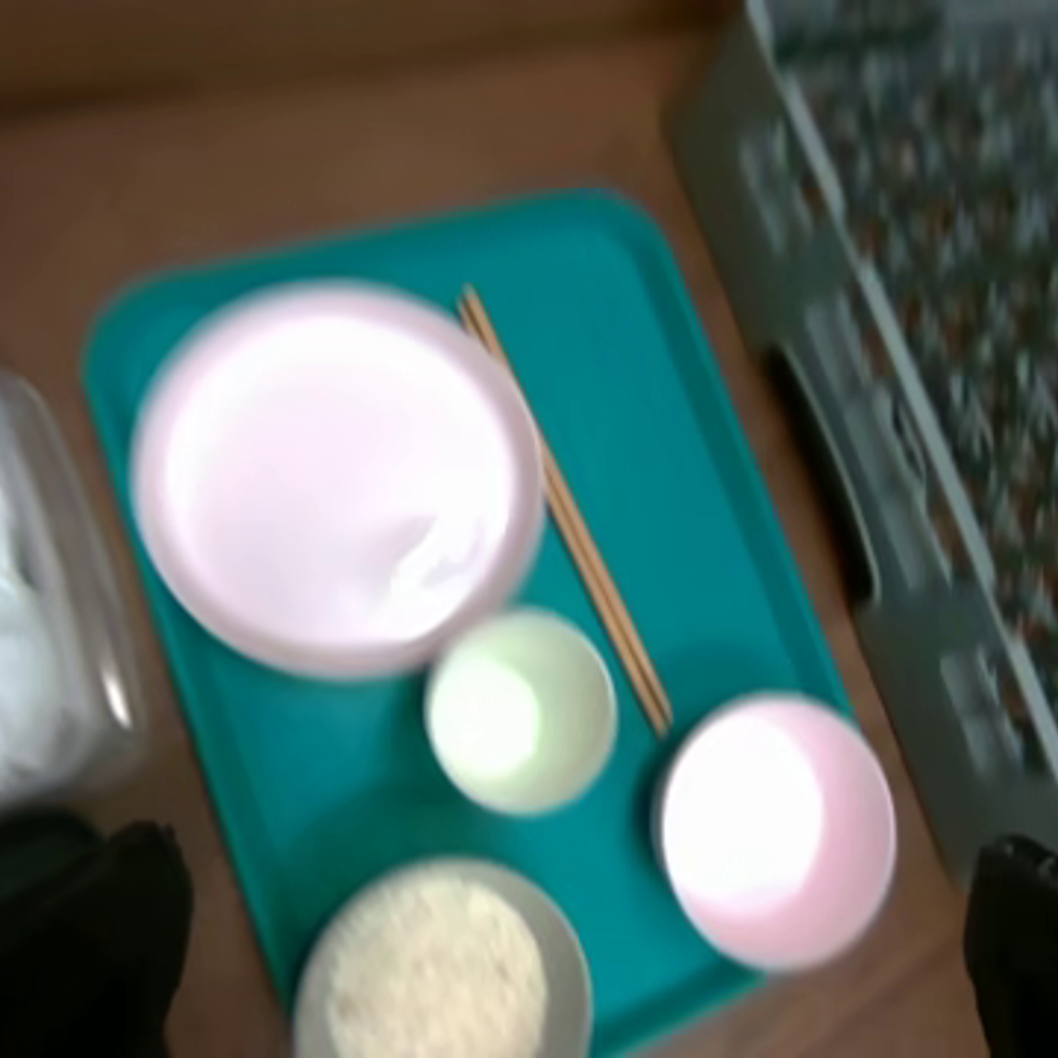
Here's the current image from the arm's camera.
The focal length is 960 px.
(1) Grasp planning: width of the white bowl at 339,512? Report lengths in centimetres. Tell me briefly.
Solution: roughly 18.7 cm
